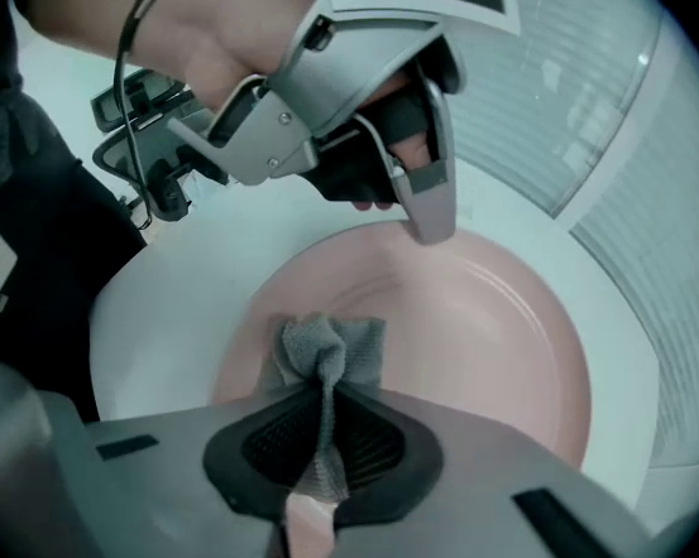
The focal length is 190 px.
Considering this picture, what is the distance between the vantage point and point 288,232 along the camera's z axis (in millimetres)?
173

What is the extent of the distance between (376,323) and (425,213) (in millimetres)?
74

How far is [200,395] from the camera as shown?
0.096 meters

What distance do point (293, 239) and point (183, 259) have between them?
11.9 centimetres

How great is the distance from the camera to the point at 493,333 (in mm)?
123

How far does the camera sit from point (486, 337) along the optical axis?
122mm

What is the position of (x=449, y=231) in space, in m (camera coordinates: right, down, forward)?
(0.067, -0.032, 0.120)

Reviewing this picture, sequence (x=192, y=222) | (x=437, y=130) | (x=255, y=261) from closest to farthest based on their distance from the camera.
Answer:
(x=437, y=130), (x=255, y=261), (x=192, y=222)

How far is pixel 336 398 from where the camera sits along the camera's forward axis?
0.305 ft

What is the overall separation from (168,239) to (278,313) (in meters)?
0.194

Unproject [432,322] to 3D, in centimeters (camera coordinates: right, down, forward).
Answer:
(6.0, 3.1, 13.0)

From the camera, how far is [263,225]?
0.179 metres

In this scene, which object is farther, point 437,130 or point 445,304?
point 445,304

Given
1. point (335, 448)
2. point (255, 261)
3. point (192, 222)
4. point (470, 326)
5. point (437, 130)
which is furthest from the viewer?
point (192, 222)

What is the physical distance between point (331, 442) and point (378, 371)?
0.052m

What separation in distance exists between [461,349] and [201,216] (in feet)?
0.960

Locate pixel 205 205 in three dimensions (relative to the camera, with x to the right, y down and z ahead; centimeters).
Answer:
(-18.2, -9.7, 19.7)

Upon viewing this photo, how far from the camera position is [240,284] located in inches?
5.62

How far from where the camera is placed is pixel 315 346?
0.344ft

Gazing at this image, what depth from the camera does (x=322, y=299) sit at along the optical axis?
4.83 inches

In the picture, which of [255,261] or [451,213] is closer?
[451,213]

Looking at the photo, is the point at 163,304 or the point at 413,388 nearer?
the point at 413,388
